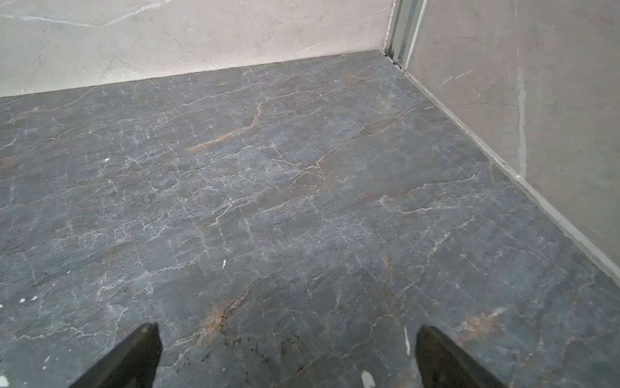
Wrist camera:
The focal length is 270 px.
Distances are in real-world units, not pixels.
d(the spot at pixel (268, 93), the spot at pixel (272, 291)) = 260 millimeters
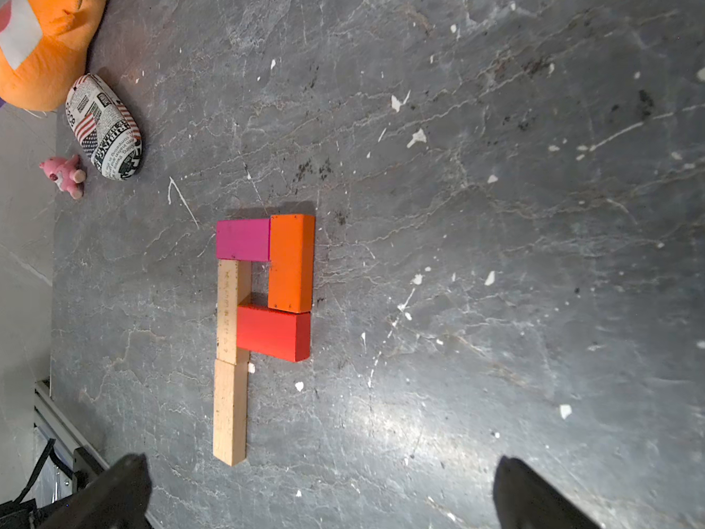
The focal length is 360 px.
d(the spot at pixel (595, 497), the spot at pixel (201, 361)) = 286 millimeters
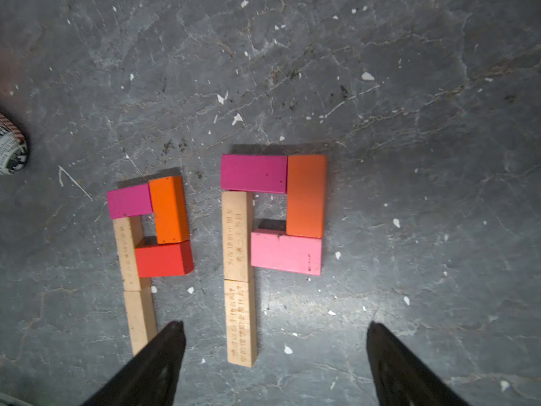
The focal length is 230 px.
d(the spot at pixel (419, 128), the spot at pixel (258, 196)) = 138 millimeters
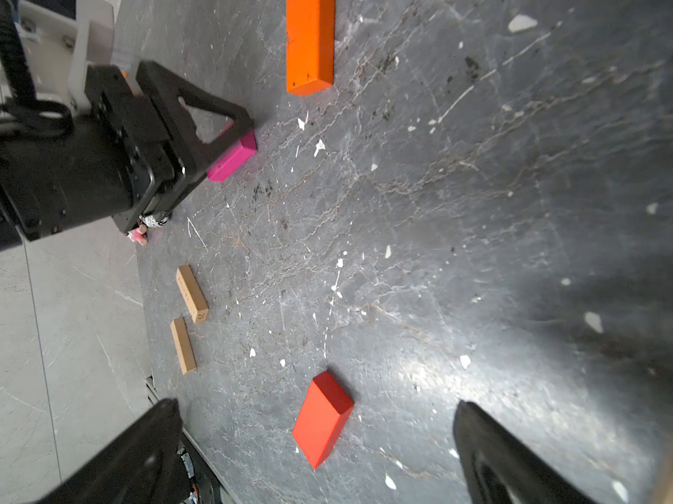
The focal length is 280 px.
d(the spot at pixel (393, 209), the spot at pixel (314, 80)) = 86 millimeters
